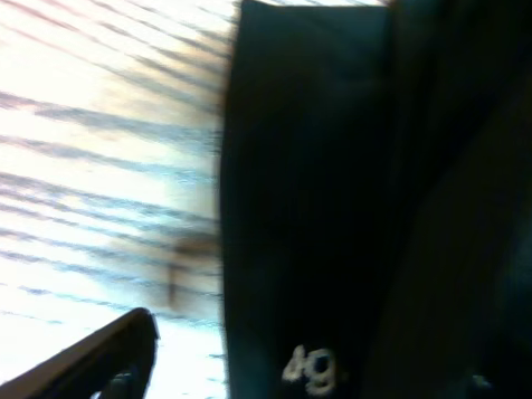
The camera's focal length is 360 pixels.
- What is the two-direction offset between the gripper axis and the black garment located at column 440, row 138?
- 3.9 cm to the right, 4.4 cm up
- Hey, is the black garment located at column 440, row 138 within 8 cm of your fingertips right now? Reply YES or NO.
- YES
